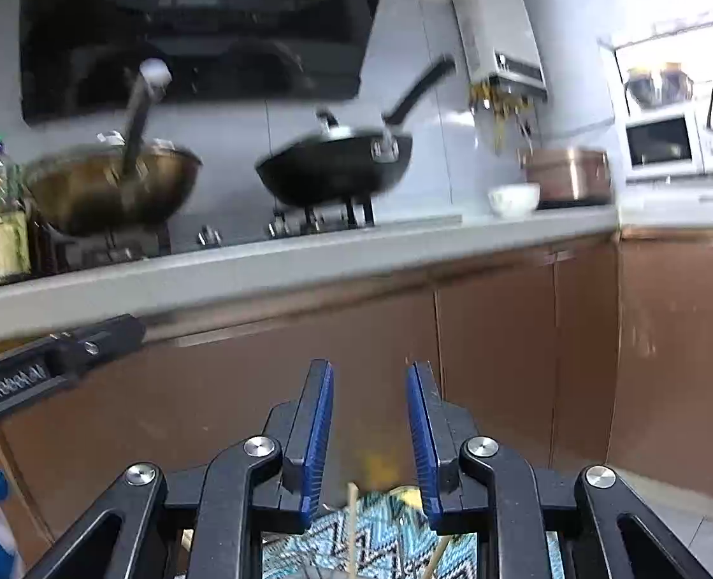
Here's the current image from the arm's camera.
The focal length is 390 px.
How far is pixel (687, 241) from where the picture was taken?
The camera sees pixel (687, 241) at a depth of 62.5 centimetres.

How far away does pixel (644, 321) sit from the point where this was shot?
The estimated depth of pixel (644, 321) from the camera is 75.3 centimetres.

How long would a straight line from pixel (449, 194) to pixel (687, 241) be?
Between pixel (449, 194) and pixel (687, 241), the distance is 77.2 centimetres.

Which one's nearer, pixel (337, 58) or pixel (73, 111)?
Between pixel (337, 58) and pixel (73, 111), the one that comes first in depth is pixel (73, 111).

